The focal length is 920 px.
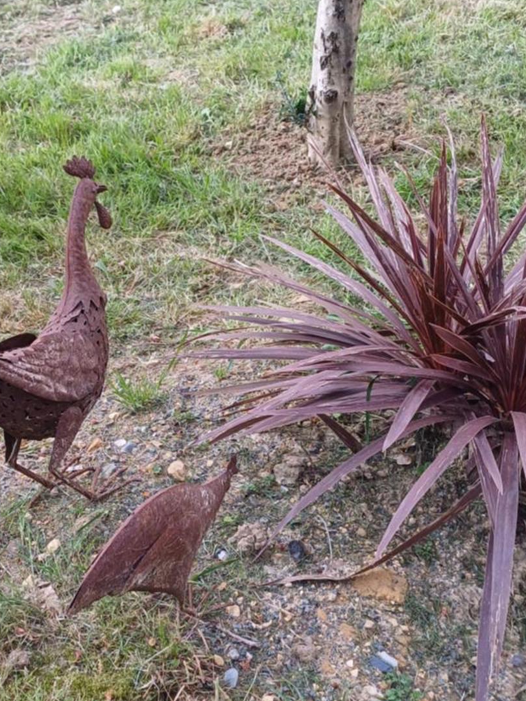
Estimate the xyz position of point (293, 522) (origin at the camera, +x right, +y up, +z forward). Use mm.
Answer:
(69, -399, 2153)

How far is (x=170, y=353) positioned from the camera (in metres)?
2.72

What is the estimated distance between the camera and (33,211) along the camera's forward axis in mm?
3406

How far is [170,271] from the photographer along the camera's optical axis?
3064mm

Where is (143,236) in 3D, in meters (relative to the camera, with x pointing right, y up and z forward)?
(-0.43, 0.41, 3.24)

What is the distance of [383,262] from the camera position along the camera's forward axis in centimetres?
228

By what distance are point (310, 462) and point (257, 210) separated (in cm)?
129

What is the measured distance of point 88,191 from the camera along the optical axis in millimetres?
2055

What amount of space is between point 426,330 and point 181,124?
204 cm

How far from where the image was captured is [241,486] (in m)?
2.25

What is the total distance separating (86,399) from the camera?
1906mm

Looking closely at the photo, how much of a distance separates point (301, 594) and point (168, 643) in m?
0.31

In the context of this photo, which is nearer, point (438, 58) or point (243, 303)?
point (243, 303)

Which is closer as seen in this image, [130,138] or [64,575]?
[64,575]

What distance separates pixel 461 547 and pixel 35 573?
0.96 meters

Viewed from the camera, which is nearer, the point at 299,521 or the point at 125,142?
the point at 299,521

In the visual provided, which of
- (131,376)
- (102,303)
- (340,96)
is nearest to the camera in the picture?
(102,303)

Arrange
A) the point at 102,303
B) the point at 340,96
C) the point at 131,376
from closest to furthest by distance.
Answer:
the point at 102,303
the point at 131,376
the point at 340,96

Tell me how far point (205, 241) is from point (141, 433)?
3.17 ft

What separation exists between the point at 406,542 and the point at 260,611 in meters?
0.35

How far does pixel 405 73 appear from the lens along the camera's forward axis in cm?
404

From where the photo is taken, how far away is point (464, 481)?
220 centimetres

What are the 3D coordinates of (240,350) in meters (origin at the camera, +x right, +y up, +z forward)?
(-0.06, 0.00, 2.23)
